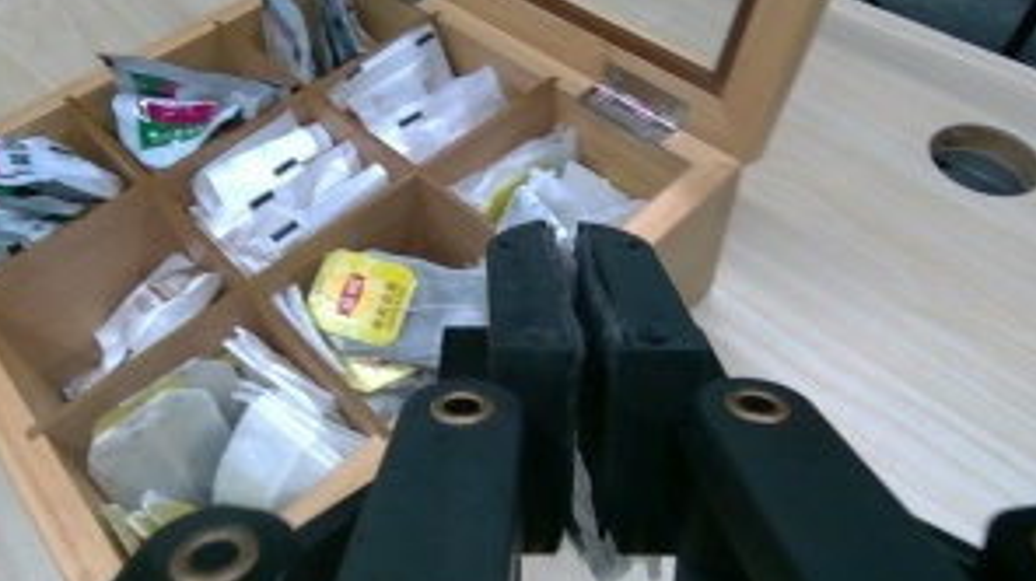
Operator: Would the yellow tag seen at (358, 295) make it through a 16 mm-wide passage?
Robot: no
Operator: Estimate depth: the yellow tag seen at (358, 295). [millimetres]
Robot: About 247 mm.
